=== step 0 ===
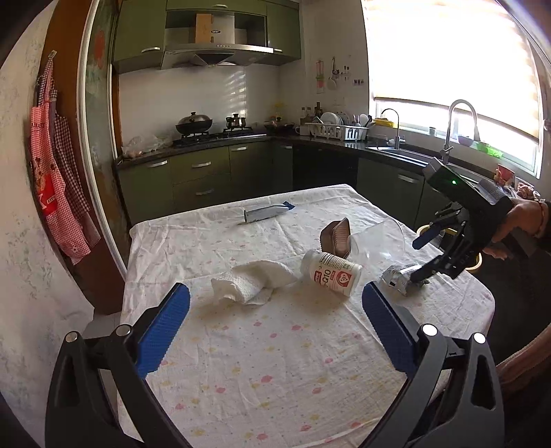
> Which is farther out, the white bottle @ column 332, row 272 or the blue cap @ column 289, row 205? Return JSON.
{"answer": "blue cap"}
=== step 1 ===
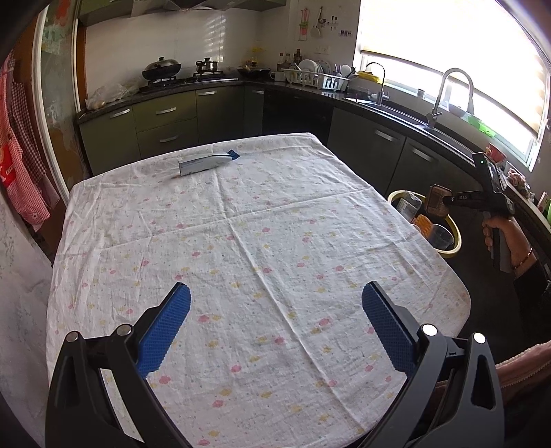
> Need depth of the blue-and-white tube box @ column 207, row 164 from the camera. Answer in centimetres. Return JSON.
{"answer_cm": 38.5}
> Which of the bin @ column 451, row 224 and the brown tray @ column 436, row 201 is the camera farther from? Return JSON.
{"answer": "bin"}
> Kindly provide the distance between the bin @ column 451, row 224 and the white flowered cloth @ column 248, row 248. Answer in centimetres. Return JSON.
{"answer_cm": 53.4}
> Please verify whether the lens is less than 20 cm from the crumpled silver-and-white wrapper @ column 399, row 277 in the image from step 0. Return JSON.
{"answer": false}
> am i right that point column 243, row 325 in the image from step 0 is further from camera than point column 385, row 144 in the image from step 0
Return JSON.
{"answer": false}
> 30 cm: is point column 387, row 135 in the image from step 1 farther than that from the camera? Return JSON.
{"answer": true}
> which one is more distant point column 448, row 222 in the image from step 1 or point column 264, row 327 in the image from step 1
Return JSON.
{"answer": "point column 448, row 222 in the image from step 1"}
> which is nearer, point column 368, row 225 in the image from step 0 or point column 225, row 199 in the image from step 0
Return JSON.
{"answer": "point column 368, row 225 in the image from step 0"}
